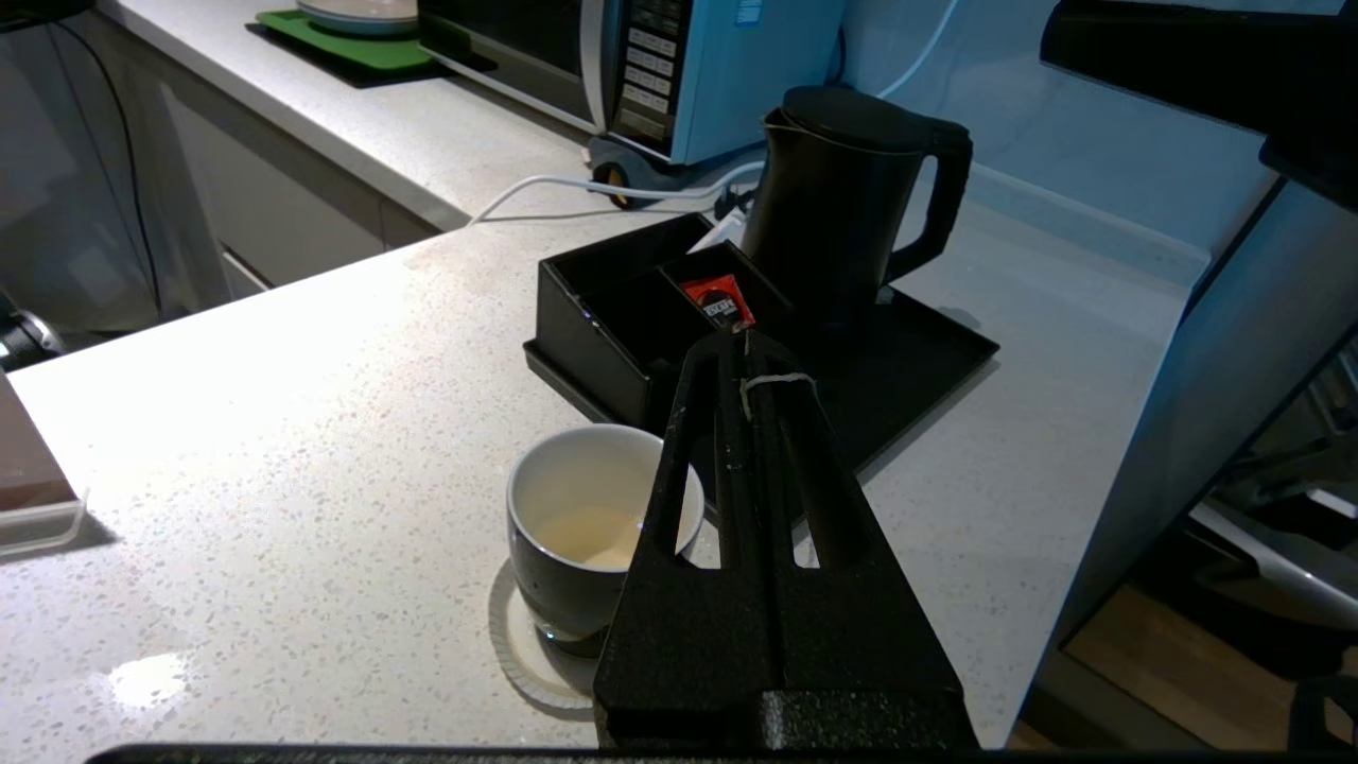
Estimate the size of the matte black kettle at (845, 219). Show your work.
Physical size: about 17.8 cm
Opposite edges: (816, 319), (881, 99)
Apparent size = sqrt((881 - 816)^2 + (319 - 99)^2) = 229 px
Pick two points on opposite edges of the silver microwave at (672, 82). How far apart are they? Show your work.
Physical size: about 46.1 cm
Opposite edges: (479, 82), (822, 82)
Apparent size = 822 - 479 = 343 px
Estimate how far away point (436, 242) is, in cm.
65.4
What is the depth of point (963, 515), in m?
0.478
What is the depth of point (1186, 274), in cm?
82.2
